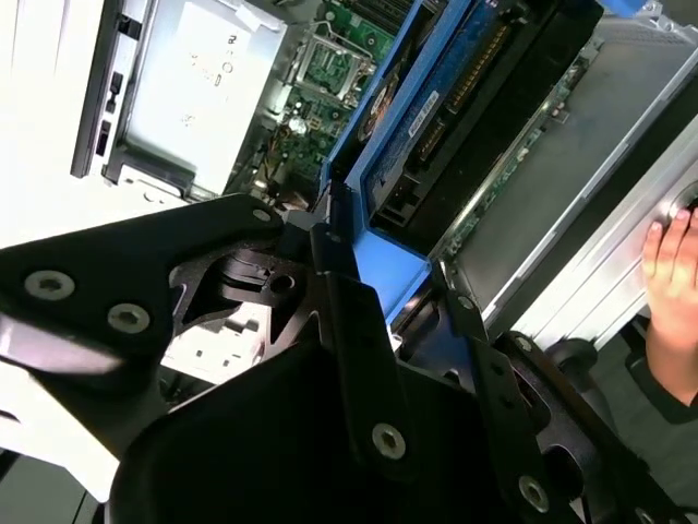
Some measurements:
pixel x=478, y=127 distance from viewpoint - 123 millimeters
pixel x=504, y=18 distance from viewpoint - 113 millimeters
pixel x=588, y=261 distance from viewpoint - 524 millimeters
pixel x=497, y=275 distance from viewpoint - 388 millimeters
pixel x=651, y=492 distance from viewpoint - 88 millimeters
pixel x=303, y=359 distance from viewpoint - 80 millimeters
